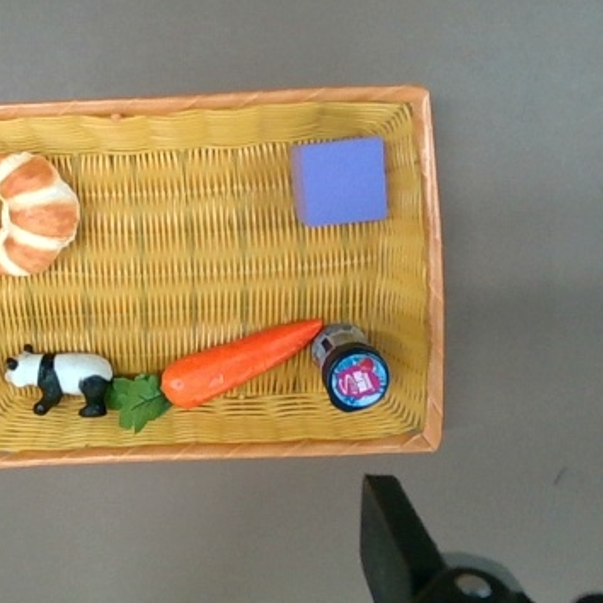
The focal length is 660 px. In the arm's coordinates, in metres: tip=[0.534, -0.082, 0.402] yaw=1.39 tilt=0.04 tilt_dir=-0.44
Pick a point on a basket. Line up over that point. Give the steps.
Basket: pixel (193, 256)
Spot straight below the gripper: (200, 280)
Error right in the picture ≈ -0.006 m
Error up in the picture ≈ 0.020 m
Picture right, in the arm's axes = (cos(yaw), sin(yaw)) = (cos(1.39), sin(1.39)) = (0.180, 0.984)
Picture up, in the arm's axes = (-sin(yaw), cos(yaw)) = (-0.984, 0.180)
Move = error right × picture right + error up × picture up = -0.006 × (0.180, 0.984) + 0.020 × (-0.984, 0.180) = (-0.021, -0.002) m
New position = tip + move = (0.534, -0.082) + (-0.021, -0.002) = (0.513, -0.084) m
Length of the move = √((-0.021)² + (-0.002)²) = 0.021 m
Already lined up (within 0.02 m)? 0.021 ≥ 0.02, so no
